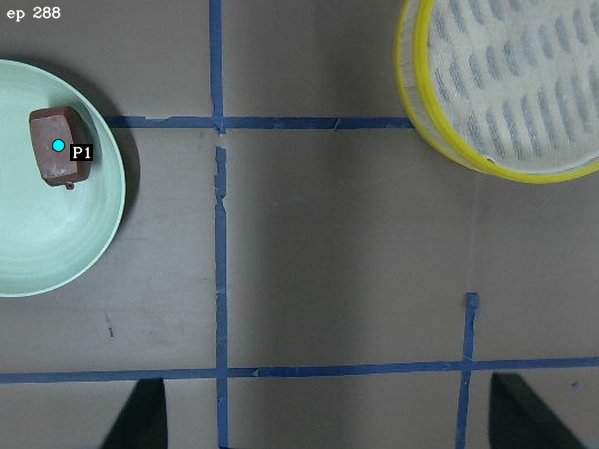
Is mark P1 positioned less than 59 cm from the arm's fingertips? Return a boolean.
true
